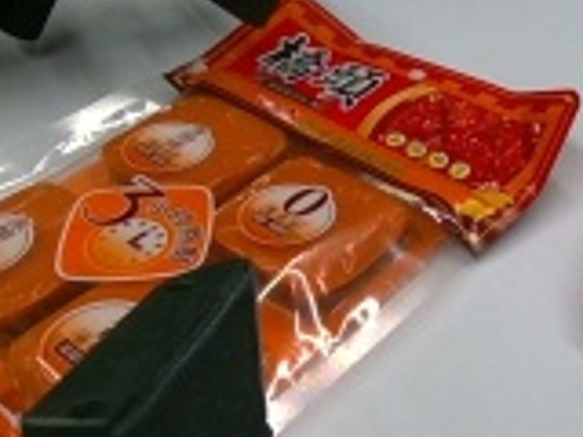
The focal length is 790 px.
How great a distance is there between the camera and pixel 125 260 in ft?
0.95

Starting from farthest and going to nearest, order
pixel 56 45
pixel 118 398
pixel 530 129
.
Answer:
1. pixel 56 45
2. pixel 530 129
3. pixel 118 398

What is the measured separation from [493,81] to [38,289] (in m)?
0.23

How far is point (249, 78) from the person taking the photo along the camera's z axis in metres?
0.39

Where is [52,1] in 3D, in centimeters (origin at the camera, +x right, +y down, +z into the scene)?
(-10.9, -10.2, 41.4)

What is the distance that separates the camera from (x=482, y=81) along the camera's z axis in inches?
14.28

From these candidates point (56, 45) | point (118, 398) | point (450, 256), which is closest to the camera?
point (118, 398)

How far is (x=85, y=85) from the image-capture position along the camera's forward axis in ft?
1.37

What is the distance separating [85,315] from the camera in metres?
0.27

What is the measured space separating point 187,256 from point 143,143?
2.87 inches

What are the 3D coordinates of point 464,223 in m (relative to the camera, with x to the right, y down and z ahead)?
(0.067, 0.002, 0.300)

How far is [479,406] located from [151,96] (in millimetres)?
228

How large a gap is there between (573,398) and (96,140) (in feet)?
0.74

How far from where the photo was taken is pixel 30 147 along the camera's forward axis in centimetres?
36.7

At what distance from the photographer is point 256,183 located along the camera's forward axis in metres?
0.32

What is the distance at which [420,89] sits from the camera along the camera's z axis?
14.56 inches

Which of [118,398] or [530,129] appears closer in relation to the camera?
[118,398]

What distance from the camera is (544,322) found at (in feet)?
0.90

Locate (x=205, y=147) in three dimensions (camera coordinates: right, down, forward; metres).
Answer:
(-0.032, -0.029, 0.339)

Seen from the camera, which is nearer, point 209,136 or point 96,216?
point 96,216

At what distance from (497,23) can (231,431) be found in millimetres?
391
